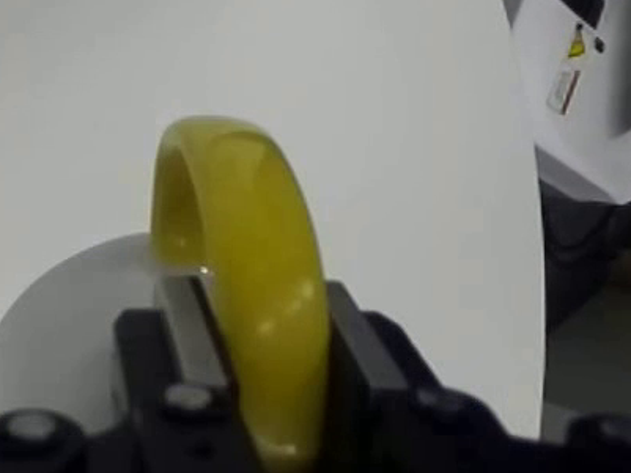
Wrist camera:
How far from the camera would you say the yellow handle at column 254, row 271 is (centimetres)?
15.3 centimetres
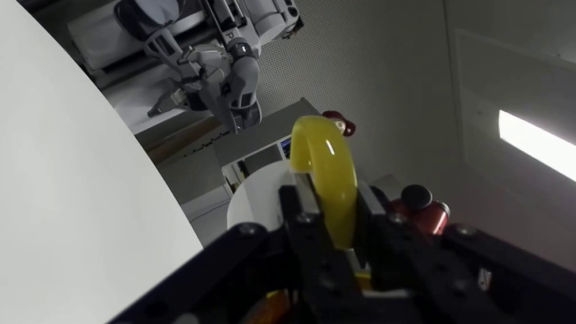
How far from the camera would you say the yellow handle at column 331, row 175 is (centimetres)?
15.5 centimetres
